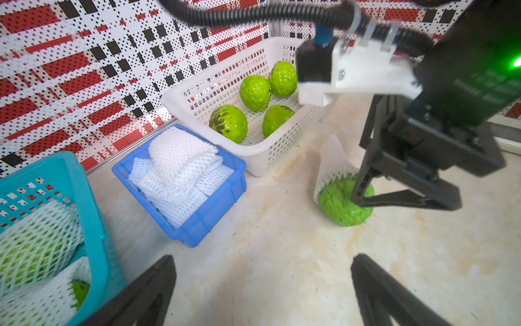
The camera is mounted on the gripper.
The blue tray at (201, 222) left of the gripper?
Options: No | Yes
Yes
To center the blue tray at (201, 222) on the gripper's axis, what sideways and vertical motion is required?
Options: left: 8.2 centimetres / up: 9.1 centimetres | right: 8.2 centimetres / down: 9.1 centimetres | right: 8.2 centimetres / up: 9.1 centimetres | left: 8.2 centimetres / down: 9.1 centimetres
left: 8.2 centimetres / down: 9.1 centimetres
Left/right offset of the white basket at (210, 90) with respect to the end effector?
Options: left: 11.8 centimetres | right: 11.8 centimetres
left: 11.8 centimetres
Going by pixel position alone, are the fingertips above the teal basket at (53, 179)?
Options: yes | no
no
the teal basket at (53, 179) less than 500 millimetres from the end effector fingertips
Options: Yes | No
Yes
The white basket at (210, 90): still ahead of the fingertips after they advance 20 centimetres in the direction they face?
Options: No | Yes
Yes
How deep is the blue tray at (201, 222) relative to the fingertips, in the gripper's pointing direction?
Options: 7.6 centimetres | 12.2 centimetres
12.2 centimetres
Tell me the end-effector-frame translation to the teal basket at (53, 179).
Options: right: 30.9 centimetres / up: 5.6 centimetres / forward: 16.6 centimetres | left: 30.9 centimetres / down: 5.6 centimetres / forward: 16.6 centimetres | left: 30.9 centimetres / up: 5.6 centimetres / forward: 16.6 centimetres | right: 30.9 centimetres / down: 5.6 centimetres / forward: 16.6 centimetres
left: 30.9 centimetres / down: 5.6 centimetres / forward: 16.6 centimetres
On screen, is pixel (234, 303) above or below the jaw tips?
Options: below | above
below
